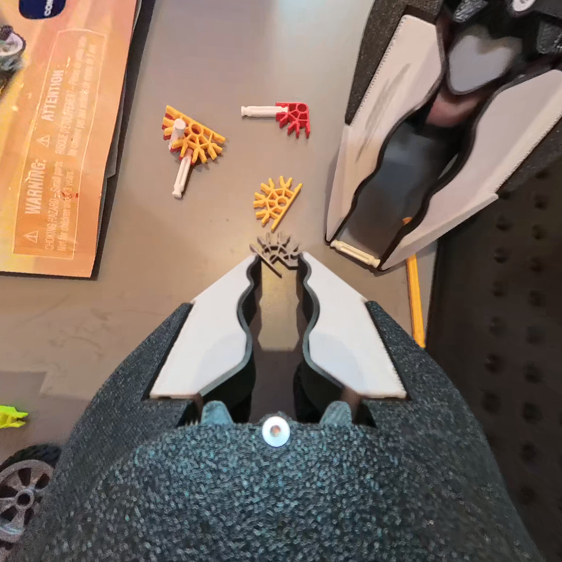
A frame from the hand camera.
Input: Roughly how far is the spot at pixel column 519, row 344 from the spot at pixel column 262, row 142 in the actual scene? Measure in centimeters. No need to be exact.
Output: 21
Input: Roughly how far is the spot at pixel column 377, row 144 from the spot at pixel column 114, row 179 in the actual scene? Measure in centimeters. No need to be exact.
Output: 16
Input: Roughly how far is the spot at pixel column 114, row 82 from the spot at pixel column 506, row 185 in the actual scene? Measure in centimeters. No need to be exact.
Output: 23
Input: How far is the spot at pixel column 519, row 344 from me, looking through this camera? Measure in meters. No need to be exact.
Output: 0.14
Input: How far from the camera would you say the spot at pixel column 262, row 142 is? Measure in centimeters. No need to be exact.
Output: 17
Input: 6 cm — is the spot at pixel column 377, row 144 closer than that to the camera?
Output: no
